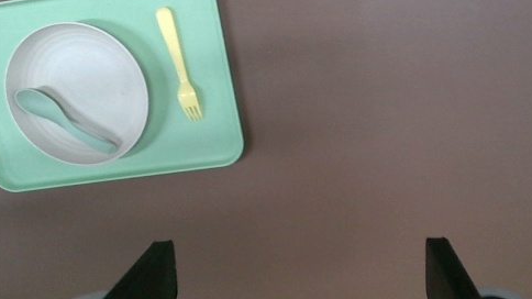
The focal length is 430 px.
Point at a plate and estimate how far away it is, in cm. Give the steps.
Position in the image: (84, 72)
Edge pixels: (24, 40), (131, 147)
Size in pixels = √((131 − 24)² + (147 − 40)²) = 151 px
True size ≈ 19.7 cm
Depth = focal length × true size / size in pixels = 430 × 19.7 / 151 = 56.1 cm
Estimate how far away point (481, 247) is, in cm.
61.0
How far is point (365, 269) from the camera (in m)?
0.628
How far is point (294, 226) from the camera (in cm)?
61.9
